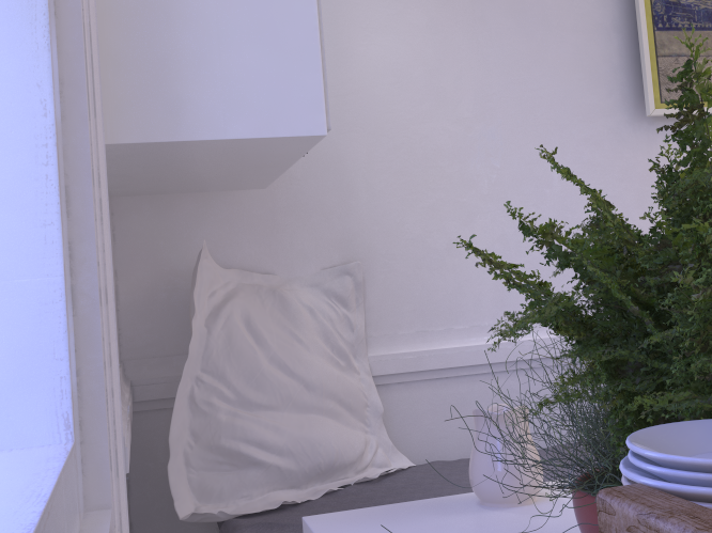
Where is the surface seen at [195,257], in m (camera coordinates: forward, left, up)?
(2.51, 0.42, 0.02)

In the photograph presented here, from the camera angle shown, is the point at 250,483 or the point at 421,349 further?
the point at 421,349

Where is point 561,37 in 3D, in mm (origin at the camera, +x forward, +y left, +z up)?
(2765, -610, 678)

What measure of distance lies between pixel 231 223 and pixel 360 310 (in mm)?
420

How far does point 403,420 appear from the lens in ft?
8.59

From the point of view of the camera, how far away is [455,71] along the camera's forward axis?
2.69 metres

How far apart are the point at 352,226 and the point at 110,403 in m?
1.31

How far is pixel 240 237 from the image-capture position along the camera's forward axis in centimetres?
254

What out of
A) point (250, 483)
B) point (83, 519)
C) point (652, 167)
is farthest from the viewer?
point (250, 483)

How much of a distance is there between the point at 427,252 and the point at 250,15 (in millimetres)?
1175

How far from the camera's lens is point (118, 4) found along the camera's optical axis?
5.12 ft

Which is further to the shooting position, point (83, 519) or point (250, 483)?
point (250, 483)

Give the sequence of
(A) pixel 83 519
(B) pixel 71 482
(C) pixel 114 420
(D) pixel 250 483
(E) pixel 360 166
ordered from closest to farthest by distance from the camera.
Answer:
(B) pixel 71 482 < (A) pixel 83 519 < (C) pixel 114 420 < (D) pixel 250 483 < (E) pixel 360 166

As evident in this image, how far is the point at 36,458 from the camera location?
1113 millimetres

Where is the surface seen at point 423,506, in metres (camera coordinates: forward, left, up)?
(1.50, -0.11, -0.38)

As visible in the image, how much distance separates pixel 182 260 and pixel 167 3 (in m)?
1.03

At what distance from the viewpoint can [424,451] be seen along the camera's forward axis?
2.63 metres

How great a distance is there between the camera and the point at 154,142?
157 centimetres

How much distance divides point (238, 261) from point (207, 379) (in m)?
0.39

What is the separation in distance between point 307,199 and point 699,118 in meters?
1.94

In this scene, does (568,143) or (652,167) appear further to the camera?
(568,143)

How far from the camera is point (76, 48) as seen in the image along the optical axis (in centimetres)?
134

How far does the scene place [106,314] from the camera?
4.56 ft
